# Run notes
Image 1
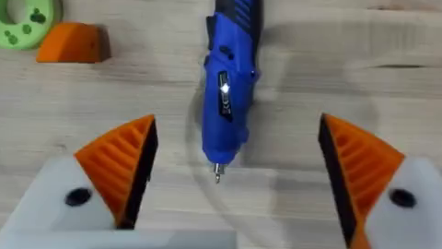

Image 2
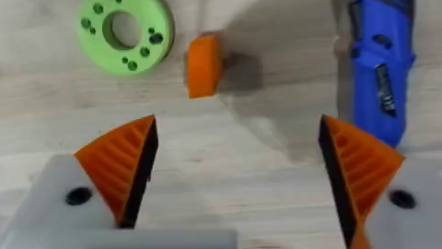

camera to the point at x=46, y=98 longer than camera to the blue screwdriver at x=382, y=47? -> yes
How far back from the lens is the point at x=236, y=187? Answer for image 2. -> 15 in.
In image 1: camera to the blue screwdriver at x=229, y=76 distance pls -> About 13 in.
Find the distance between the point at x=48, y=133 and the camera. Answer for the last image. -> Estimated at 15 in.
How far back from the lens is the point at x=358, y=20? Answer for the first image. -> Approximately 14 in.
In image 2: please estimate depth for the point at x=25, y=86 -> It's about 14 in away.
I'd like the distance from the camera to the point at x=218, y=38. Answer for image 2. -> 13 in from the camera.
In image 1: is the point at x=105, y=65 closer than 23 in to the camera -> yes
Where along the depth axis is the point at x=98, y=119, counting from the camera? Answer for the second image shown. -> It's about 15 in away.
